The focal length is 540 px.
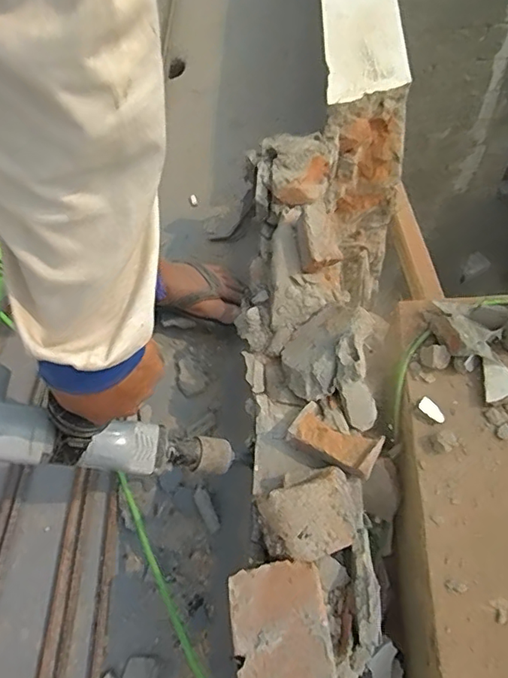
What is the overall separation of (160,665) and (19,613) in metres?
0.196

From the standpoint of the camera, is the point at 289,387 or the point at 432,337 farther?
the point at 432,337

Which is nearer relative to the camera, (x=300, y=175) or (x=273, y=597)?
(x=273, y=597)

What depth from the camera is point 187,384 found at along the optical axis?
2.736 ft

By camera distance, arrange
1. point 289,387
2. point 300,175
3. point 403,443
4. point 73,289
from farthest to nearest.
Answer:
point 403,443 > point 300,175 > point 289,387 > point 73,289

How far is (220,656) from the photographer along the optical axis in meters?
0.643

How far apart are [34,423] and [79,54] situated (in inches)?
15.41

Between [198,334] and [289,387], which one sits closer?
[289,387]

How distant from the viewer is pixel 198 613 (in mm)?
674

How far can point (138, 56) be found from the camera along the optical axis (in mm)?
231

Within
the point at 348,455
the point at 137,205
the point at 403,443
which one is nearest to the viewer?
the point at 137,205

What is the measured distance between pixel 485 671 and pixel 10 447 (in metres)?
0.652

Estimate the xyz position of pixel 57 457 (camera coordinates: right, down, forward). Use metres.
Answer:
(-0.192, 0.116, 0.524)

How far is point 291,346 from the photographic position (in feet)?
2.286

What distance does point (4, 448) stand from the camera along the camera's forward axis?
0.493 metres

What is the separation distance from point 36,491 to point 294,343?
1.391ft

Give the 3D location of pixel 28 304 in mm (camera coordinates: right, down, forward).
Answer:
(-144, -22, 343)

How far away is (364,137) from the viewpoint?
2.856ft

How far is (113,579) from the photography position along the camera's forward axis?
2.303ft

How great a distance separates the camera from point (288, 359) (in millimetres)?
675

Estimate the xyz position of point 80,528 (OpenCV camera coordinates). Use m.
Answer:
(-0.238, 0.261, 0.735)

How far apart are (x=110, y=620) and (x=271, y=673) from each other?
0.288 metres

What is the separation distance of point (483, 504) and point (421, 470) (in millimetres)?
98
